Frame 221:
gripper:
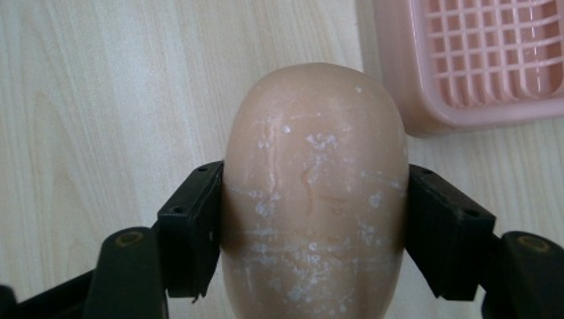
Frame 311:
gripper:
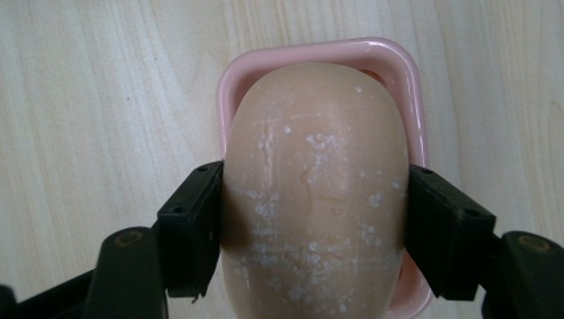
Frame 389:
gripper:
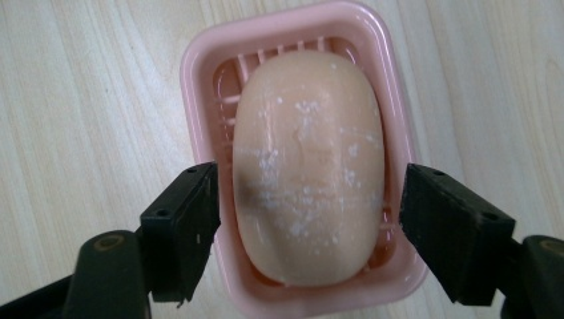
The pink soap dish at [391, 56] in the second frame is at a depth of 12 cm.
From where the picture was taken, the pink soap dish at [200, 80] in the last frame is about 11 cm away.
